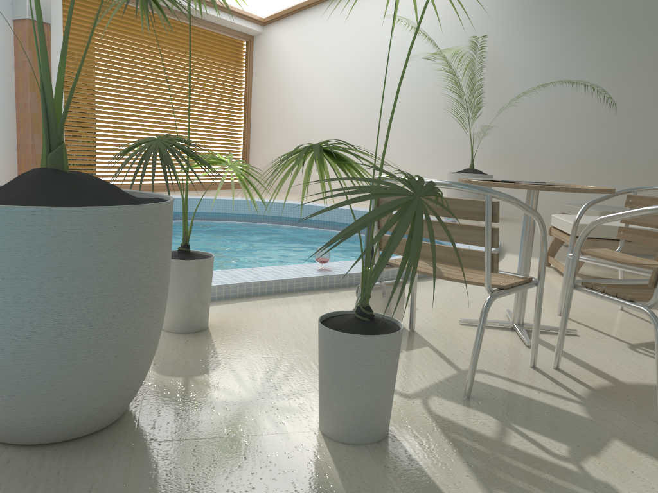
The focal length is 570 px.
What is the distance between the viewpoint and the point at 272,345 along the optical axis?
2371 millimetres

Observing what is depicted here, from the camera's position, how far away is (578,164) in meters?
8.47

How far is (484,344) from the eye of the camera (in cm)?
255

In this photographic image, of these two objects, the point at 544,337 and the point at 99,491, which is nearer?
the point at 99,491

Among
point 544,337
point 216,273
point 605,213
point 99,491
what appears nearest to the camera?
point 99,491

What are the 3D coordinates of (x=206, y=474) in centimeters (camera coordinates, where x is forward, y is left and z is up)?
(141, 30, -56)

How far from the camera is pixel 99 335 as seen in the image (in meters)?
1.41

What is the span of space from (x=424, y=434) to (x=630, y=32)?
26.9 feet

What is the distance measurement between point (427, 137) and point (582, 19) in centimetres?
282

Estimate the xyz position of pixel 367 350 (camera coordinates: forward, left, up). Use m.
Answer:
(1.53, -0.10, -0.28)

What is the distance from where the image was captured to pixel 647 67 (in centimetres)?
790

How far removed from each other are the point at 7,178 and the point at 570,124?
25.6 ft

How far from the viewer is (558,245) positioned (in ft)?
15.1

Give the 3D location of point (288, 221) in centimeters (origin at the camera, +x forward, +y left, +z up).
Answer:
(831, 60, 36)

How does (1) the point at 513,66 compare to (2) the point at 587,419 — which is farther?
(1) the point at 513,66

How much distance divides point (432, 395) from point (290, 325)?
2.92 feet

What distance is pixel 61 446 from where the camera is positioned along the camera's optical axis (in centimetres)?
150

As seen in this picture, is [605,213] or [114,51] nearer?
[605,213]

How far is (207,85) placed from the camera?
10.6m

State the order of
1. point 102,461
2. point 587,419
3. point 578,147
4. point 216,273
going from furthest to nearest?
point 578,147
point 216,273
point 587,419
point 102,461

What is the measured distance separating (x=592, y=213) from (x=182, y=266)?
14.2ft

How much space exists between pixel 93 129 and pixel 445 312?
7.32 m

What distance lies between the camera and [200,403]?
180cm
